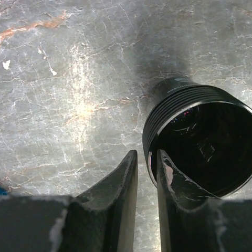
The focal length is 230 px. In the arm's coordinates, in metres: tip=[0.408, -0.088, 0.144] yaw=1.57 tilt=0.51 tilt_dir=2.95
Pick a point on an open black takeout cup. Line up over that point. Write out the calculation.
Open black takeout cup: at (204, 134)
Spot straight below the gripper: (135, 101)
Error right in the image ≈ 0.064 m
Error up in the image ≈ -0.019 m
Image right, in the arm's axes = (cos(yaw), sin(yaw)) = (cos(1.57), sin(1.57)) = (0.001, 1.000)
Image up, in the arm's axes = (-sin(yaw), cos(yaw)) = (-1.000, 0.001)
Move = error right × image right + error up × image up = 0.064 × (0.001, 1.000) + (-0.019) × (-1.000, 0.001) = (0.019, 0.064) m
Goal = tip + move = (0.408, -0.088) + (0.019, 0.064) = (0.427, -0.024) m
Length of the move = √(0.019² + 0.064²) = 0.067 m
Lined up before the move (within 0.02 m)? 0.067 ≥ 0.02, so no
